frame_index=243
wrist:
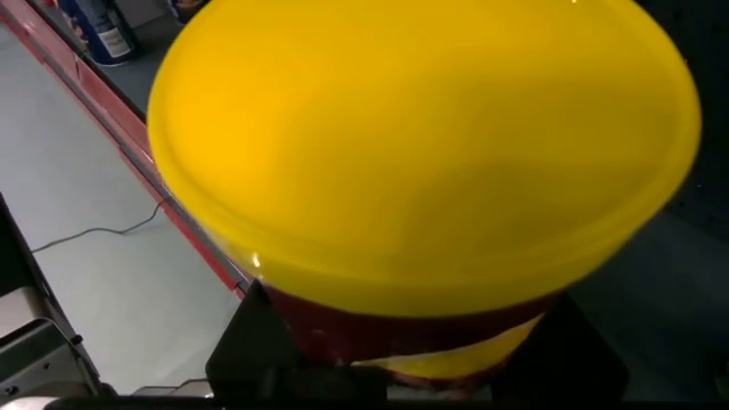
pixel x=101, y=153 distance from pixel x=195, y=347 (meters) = 0.94
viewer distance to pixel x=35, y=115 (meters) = 1.66
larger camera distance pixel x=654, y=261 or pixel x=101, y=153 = pixel x=101, y=153
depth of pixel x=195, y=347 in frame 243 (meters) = 1.14
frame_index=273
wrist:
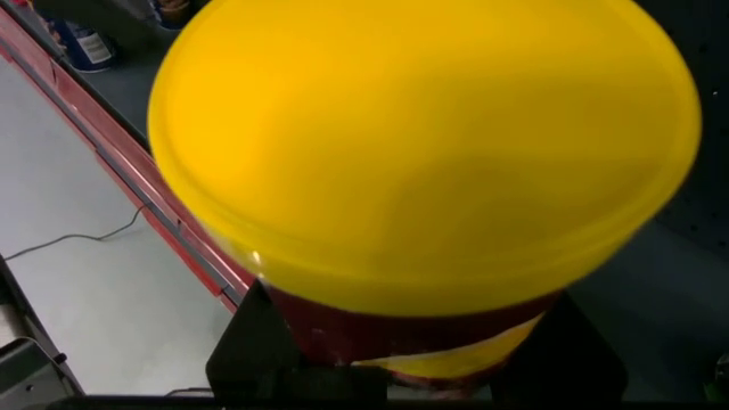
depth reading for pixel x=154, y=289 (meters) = 1.22
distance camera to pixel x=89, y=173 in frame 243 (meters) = 1.49
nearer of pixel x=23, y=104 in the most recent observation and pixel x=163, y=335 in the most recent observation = pixel x=163, y=335 in the most recent observation
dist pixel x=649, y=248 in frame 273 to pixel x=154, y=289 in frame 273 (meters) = 1.31
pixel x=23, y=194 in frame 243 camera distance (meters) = 1.46
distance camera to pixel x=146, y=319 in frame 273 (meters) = 1.17
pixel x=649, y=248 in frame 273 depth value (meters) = 0.34
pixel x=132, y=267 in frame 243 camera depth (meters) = 1.29
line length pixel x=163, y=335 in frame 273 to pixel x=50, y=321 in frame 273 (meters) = 0.38
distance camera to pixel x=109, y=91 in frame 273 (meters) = 0.46
